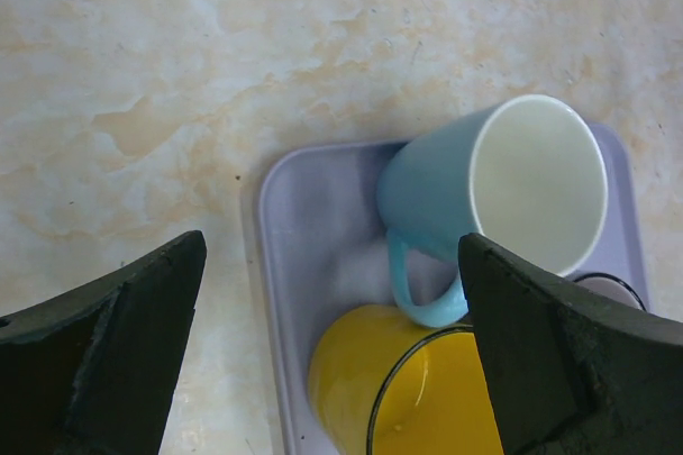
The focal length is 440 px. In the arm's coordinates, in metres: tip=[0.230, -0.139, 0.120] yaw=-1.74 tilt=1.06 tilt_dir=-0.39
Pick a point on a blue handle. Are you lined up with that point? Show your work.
Blue handle: at (439, 314)
Where the gripper would land if lowered straight down: (267, 248)
Error right in the picture ~ 0.057 m
Error up in the picture ~ -0.028 m
Picture right, in the arm's axes = (cos(yaw), sin(yaw)) = (cos(-1.74), sin(-1.74)) = (-0.168, -0.986)
Picture up, in the arm's axes = (-sin(yaw), cos(yaw)) = (0.986, -0.168)
Move = error right * picture right + error up * picture up = 0.057 * (-0.168, -0.986) + (-0.028) * (0.986, -0.168) = (-0.037, -0.051) m
New position = tip + move = (0.230, -0.139) + (-0.037, -0.051) = (0.193, -0.190) m
Distance to move = sqrt((-0.037)**2 + (-0.051)**2) = 0.063 m
Lined up (within 0.02 m)? 0.063 >= 0.02, so no
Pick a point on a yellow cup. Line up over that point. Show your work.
Yellow cup: at (419, 406)
Where the gripper would land if lowered straight down: (267, 248)
Error right in the picture ~ 0.092 m
Error up in the picture ~ -0.092 m
Picture right, in the arm's axes = (cos(yaw), sin(yaw)) = (cos(-1.74), sin(-1.74)) = (-0.168, -0.986)
Picture up, in the arm's axes = (-sin(yaw), cos(yaw)) = (0.986, -0.168)
Move = error right * picture right + error up * picture up = 0.092 * (-0.168, -0.986) + (-0.092) * (0.986, -0.168) = (-0.106, -0.075) m
New position = tip + move = (0.230, -0.139) + (-0.106, -0.075) = (0.124, -0.214) m
Distance to move = sqrt((-0.106)**2 + (-0.075)**2) = 0.130 m
Lined up before the move (within 0.02 m)? 0.130 >= 0.02, so no
